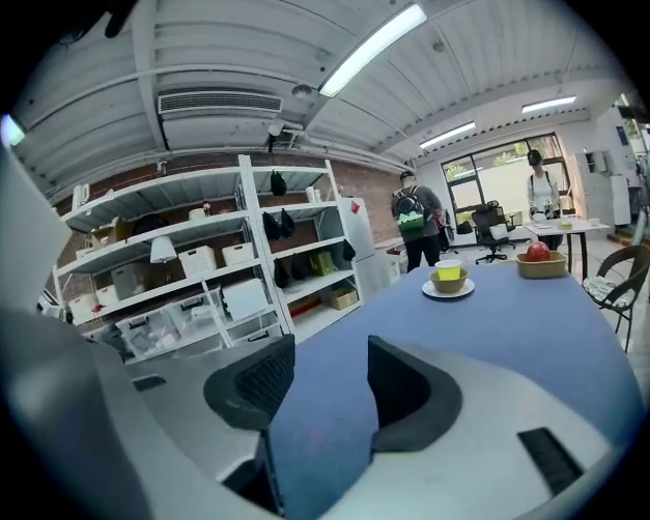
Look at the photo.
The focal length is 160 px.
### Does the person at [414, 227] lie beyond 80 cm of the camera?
yes

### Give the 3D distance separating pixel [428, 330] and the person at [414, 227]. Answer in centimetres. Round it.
169 cm

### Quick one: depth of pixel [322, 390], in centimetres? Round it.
22 cm

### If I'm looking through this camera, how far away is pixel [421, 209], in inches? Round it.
61 in

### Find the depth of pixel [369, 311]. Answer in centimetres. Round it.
45 cm

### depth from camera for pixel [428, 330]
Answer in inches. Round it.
11 in

